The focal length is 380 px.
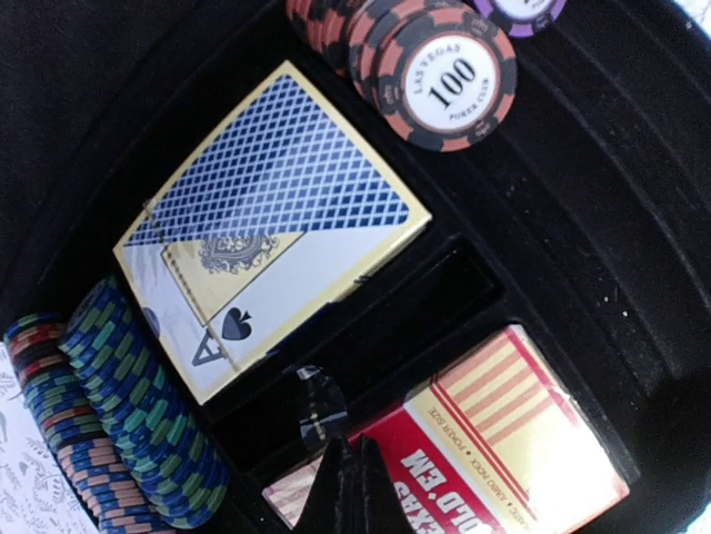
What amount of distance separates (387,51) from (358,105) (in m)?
0.020

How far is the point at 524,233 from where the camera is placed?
0.100 m

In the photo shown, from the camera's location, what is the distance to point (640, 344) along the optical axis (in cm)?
9.1

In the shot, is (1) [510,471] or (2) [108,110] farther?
(2) [108,110]

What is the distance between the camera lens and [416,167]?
93 millimetres

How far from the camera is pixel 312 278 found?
98 mm

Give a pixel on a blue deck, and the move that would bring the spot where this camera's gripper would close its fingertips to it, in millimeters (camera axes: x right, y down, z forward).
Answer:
(261,221), offset (-25, -63, 9)

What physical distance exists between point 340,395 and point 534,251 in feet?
0.230

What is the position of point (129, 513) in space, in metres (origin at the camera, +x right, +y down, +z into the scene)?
(-0.085, 0.095, 0.105)

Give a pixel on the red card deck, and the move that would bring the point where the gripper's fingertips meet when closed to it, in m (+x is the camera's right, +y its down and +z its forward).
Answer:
(521, 434), offset (0.043, -0.008, -0.011)

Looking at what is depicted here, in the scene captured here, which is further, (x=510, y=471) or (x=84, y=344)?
(x=84, y=344)

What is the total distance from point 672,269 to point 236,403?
136 millimetres

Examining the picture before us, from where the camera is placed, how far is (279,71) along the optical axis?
0.336 ft

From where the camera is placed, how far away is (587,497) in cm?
7.7

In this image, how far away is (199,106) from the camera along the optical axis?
10.1 centimetres

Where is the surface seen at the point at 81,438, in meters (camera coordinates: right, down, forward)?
(-0.105, 0.069, 0.111)

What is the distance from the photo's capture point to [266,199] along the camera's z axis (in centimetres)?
10.2

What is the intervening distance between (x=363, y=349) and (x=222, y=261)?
0.048 meters
